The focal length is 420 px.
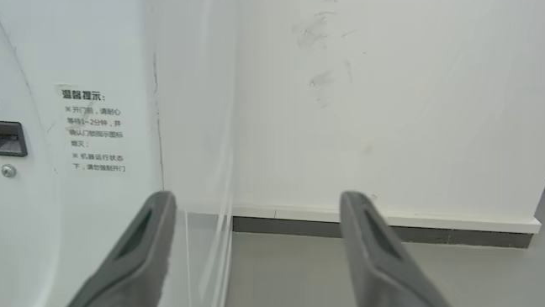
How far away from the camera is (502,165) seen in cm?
90.5

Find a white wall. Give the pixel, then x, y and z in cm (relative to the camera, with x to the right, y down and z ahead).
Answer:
(388, 50), at (21.9, -19.7, 81.7)

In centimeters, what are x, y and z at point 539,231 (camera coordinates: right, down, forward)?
(66.5, 19.5, 104.8)

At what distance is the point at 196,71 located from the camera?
0.335 m

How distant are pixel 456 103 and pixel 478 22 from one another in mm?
153

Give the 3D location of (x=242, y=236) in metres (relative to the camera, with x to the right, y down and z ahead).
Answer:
(-0.071, 0.196, 0.972)

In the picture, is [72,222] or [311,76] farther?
[311,76]

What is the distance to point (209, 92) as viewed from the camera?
40.5 centimetres

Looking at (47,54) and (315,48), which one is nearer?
(47,54)

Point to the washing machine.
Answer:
(67, 50)

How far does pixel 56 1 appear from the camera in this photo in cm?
19.7

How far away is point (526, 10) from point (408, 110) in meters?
0.266

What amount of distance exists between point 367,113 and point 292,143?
0.166m

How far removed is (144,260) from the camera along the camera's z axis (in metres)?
0.084

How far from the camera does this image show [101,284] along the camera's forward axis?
0.078m

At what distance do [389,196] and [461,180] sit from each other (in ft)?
0.505

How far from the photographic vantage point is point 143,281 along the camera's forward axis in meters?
0.082

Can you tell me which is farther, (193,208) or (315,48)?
(315,48)

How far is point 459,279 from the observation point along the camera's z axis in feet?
2.869
